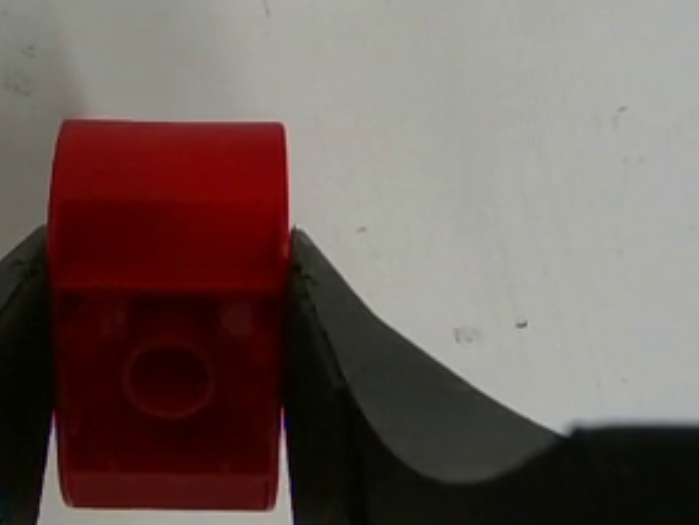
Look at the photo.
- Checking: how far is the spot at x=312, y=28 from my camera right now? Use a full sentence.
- The spot at x=312, y=28 has a depth from the camera of 21.1 cm.
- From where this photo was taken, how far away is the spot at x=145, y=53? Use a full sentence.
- Measured from the camera, the spot at x=145, y=53 is 20.2 cm away.
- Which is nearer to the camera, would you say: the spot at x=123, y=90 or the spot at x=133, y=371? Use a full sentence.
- Comparing the spot at x=123, y=90 with the spot at x=133, y=371, the nearer to the camera is the spot at x=133, y=371.
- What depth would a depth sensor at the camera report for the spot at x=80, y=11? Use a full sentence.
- The camera's distance to the spot at x=80, y=11 comes out to 19.3 cm.
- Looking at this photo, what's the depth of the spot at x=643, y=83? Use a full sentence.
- In this image, the depth of the spot at x=643, y=83 is roughly 24.4 cm.
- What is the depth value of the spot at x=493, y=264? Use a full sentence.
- The scene depth at the spot at x=493, y=264 is 25.8 cm.
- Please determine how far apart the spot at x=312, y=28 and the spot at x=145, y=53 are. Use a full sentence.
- The Euclidean distance from the spot at x=312, y=28 to the spot at x=145, y=53 measures 3.7 cm.
